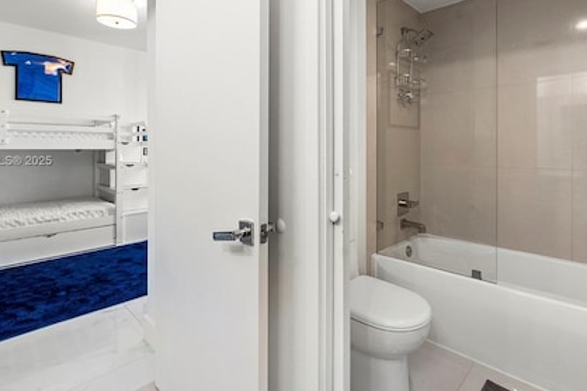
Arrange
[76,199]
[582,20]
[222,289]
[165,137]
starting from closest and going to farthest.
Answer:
1. [222,289]
2. [165,137]
3. [582,20]
4. [76,199]

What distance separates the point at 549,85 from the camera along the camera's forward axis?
1877mm

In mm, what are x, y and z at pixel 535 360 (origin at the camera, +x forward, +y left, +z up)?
(1516, -1153, -768)

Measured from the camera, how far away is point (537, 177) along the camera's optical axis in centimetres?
200

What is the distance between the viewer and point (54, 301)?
2.59 m

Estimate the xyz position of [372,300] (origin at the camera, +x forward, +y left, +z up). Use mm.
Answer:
(1581, -392, -488)

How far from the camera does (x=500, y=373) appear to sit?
1624mm

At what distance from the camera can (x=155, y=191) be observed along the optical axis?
1.78m

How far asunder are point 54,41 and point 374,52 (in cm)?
376

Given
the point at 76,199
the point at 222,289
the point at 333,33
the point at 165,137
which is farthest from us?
the point at 76,199

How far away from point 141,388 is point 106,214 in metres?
2.62

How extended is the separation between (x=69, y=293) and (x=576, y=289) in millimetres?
3523

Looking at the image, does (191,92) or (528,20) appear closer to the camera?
(191,92)

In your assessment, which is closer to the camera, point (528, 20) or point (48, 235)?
point (528, 20)

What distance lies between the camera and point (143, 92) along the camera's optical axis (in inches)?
177

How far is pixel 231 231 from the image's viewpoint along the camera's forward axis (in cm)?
103

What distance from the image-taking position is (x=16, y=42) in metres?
3.55

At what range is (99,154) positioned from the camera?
172 inches

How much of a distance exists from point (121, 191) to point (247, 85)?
352cm

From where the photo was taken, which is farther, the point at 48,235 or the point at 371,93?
the point at 48,235

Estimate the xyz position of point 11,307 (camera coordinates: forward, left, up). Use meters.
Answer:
(2.50, 1.90, -0.73)

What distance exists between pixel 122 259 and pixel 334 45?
10.8 feet

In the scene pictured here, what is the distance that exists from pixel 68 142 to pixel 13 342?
7.07 ft
